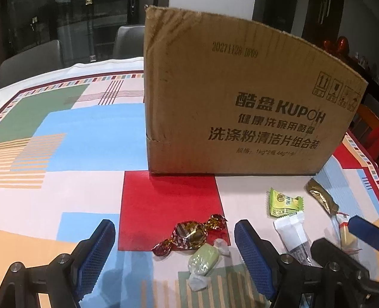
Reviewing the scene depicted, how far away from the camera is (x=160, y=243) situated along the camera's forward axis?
0.407 feet

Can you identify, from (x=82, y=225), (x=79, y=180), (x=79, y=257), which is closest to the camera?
(x=79, y=257)

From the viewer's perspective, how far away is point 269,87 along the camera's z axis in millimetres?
126

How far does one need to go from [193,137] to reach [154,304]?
137 mm

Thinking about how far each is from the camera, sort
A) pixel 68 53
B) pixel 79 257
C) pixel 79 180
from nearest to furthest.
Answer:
pixel 79 257 → pixel 79 180 → pixel 68 53

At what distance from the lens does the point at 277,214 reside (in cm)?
16.3

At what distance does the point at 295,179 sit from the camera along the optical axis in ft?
0.686

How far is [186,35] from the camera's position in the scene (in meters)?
0.098

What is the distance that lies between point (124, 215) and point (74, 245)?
56mm

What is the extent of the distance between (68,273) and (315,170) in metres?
0.276

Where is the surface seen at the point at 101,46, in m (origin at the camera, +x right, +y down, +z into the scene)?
(-1.366, -1.809, 2.376)

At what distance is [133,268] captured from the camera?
11.7 centimetres

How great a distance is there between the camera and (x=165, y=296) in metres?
0.105

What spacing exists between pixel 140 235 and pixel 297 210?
15.4cm

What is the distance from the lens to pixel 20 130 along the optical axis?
224 millimetres

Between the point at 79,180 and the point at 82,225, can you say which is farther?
the point at 79,180

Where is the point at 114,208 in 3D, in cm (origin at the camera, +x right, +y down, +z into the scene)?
(-6.9, 5.0, 15.3)

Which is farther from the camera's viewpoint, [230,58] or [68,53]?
[68,53]

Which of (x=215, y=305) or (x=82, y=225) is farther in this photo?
(x=82, y=225)

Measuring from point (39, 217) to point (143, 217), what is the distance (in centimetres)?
11.0

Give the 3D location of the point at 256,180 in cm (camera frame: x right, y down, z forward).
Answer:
(7.8, 2.9, 20.0)

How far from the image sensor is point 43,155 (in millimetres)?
187

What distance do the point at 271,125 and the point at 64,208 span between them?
0.210 metres
